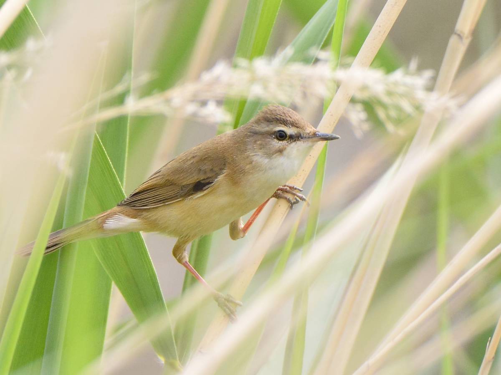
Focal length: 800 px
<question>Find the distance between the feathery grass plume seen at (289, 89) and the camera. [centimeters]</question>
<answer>Roughly 29.2 centimeters</answer>
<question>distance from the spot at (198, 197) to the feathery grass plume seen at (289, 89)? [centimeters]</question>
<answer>Roughly 15.5 centimeters</answer>
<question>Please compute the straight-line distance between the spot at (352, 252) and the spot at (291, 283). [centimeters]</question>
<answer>Roughly 9.0 centimeters</answer>
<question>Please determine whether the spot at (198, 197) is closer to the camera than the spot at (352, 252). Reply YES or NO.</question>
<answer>NO</answer>
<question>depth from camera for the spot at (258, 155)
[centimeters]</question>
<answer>Roughly 41.9 centimeters</answer>
